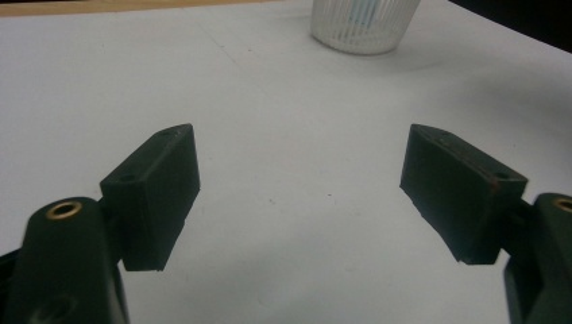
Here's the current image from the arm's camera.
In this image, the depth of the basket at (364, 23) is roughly 326 mm.
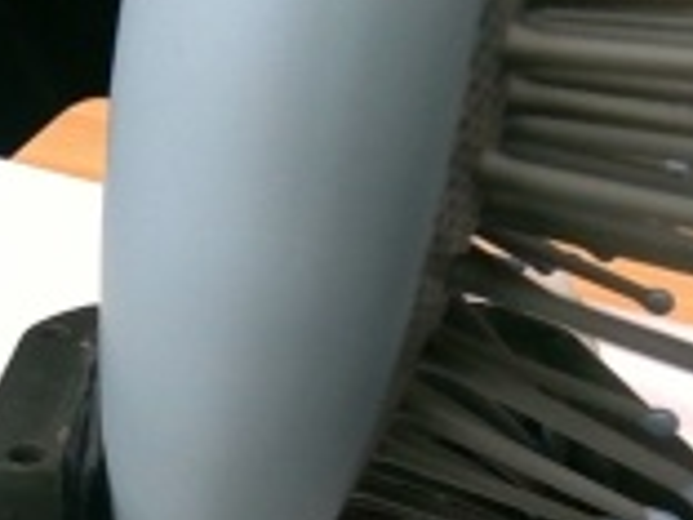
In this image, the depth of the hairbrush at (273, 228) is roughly 53 mm.
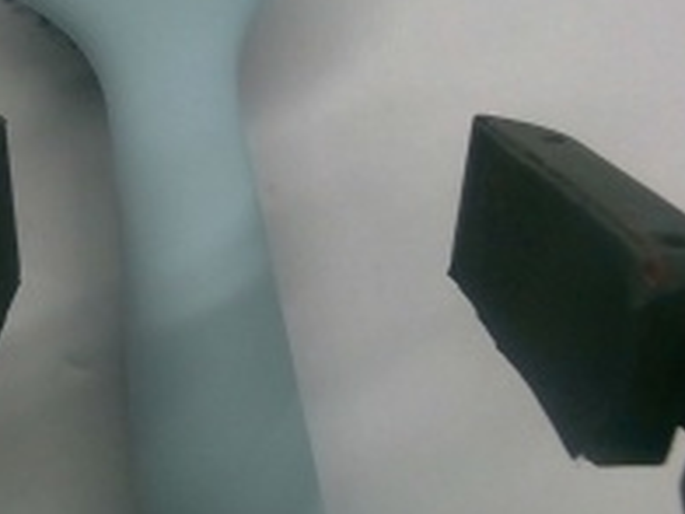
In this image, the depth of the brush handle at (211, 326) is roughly 98 mm.
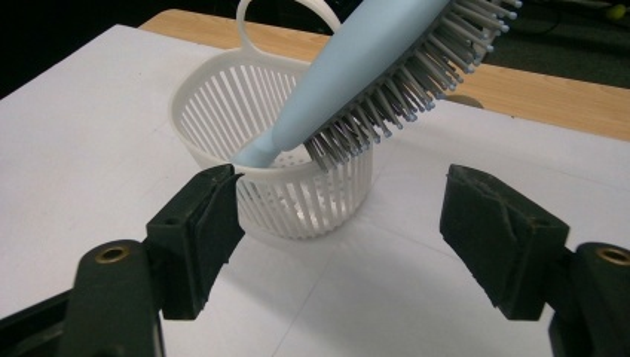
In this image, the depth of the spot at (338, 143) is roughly 142 mm.
